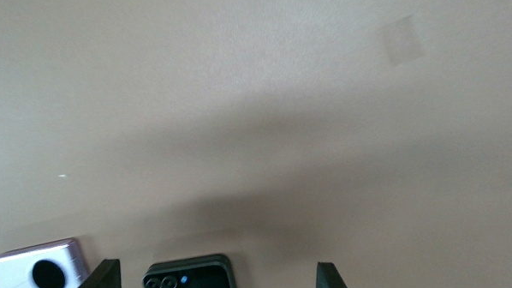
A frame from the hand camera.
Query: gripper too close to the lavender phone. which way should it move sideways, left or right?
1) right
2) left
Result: 1
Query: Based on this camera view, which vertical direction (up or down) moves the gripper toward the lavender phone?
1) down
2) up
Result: 1
